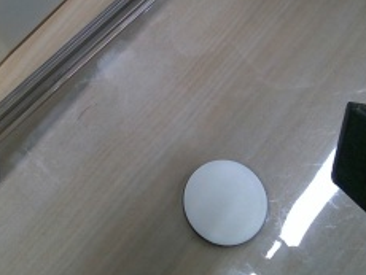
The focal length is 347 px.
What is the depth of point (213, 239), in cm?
14.3
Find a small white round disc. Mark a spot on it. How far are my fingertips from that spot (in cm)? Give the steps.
Where the fingertips would meet: at (172, 118), depth: about 11.2 cm
Small white round disc: at (225, 202), depth: about 14.7 cm
Ahead = object depth - fingertip depth = 14.7 - 11.2 = 3.5 cm
Right of the fingertips: about 2.6 cm
Down from the fingertips: about 3.6 cm
Straight-line distance = sqrt(ahead^2 + right^2 + down^2) = sqrt(3.5^2 + 2.6^2 + 3.6^2) = 5.7 cm
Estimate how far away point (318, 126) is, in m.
0.161
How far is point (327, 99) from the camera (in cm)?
16.5
